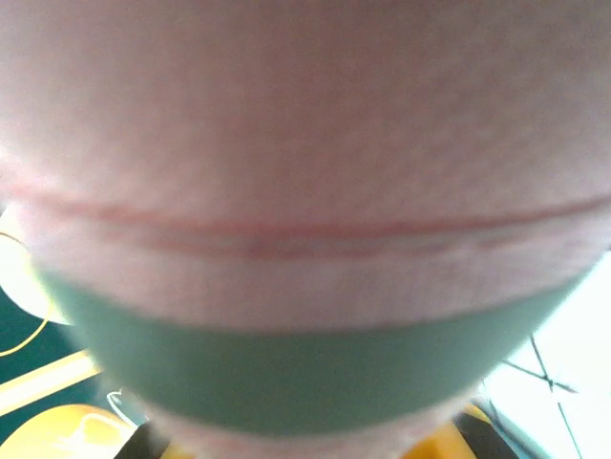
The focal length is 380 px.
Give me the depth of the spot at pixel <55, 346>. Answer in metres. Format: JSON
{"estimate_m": 0.567}

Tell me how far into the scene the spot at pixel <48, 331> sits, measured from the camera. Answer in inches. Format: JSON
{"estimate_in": 22.3}

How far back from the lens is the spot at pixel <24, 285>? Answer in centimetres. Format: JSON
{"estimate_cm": 56.5}

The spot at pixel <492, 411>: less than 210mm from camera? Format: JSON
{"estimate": false}

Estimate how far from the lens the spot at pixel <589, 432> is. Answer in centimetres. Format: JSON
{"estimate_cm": 24.7}

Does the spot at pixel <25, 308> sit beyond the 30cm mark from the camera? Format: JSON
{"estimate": true}

